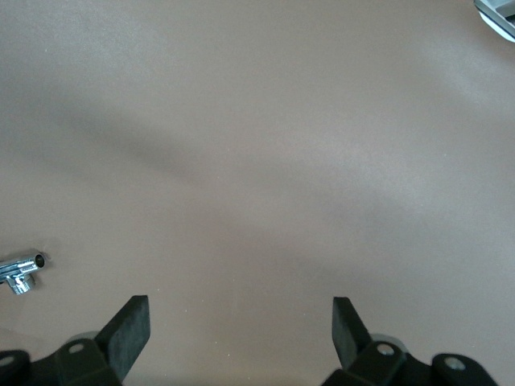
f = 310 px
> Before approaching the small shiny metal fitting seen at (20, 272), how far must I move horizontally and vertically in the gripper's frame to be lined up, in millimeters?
238 mm left and 30 mm down
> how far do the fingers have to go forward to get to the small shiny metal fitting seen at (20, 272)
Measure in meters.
0.153 m
